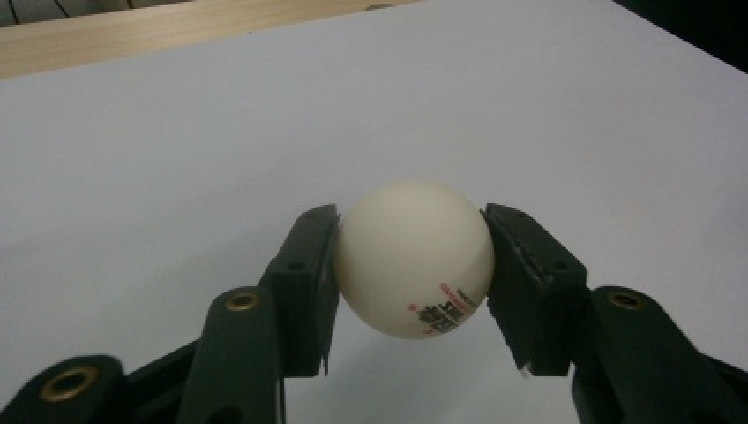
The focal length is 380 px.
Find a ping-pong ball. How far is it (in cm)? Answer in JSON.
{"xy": [413, 246], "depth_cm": 6.9}
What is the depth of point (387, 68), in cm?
28.5
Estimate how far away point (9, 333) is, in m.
0.14
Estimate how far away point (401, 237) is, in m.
0.07
